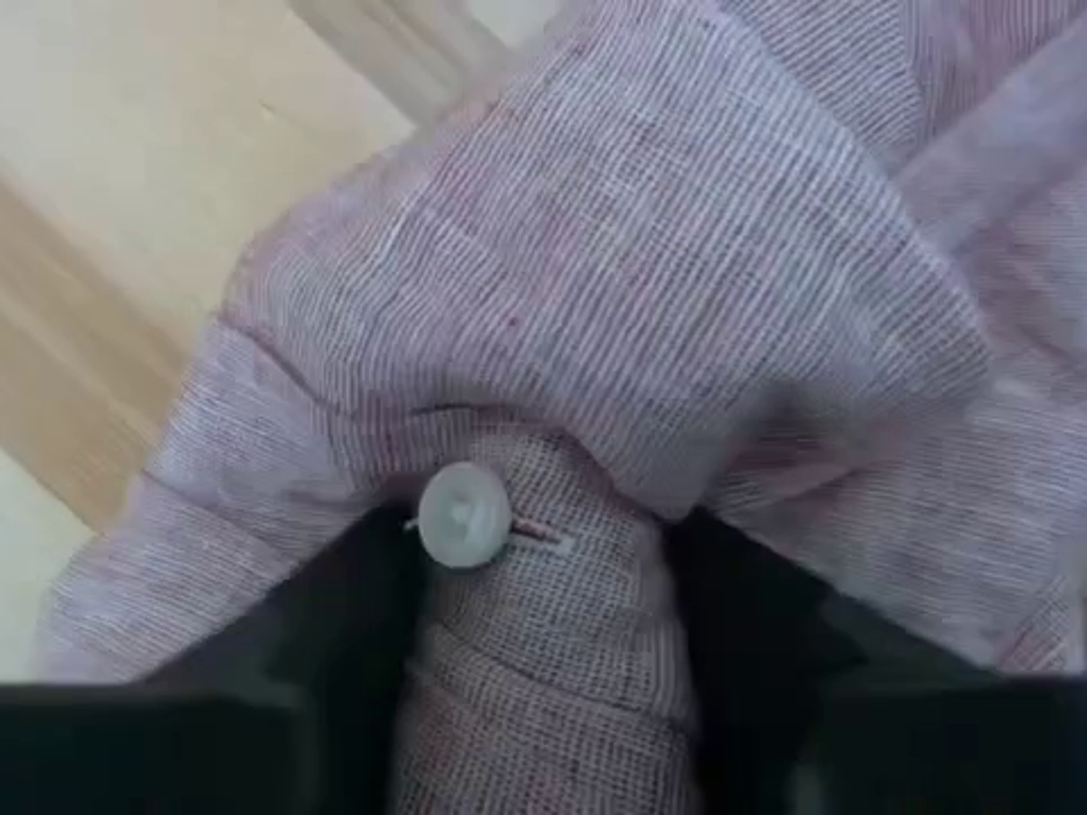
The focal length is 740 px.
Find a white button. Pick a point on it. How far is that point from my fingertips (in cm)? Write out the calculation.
Where the fingertips would meet: at (520, 538), depth ~ 10.9 cm
White button: at (458, 519), depth ~ 8.6 cm
Forward = object depth - fingertip depth = 8.6 - 10.9 = -2.3 cm
Right of the fingertips ~ -0.9 cm
Down from the fingertips ~ -0.6 cm
Total distance = sqrt(forward**2 + right**2 + down**2) = sqrt((-2.3)**2 + (-0.9)**2 + (-0.6)**2) = 2.5 cm
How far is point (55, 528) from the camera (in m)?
0.12
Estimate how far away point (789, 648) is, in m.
0.07
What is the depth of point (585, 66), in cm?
8.2
